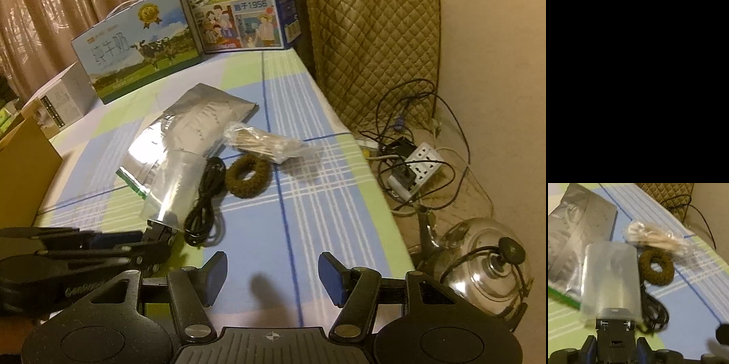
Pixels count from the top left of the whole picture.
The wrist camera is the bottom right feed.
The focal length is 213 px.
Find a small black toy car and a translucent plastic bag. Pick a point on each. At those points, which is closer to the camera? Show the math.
Small black toy car: at (616, 360), depth ≈ 14.4 cm
Translucent plastic bag: at (610, 280), depth ≈ 18.8 cm
Depths: 14.4 < 18.8
Closer to the camera: small black toy car
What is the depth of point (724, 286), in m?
0.250
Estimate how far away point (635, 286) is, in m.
0.189
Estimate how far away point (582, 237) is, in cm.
20.6
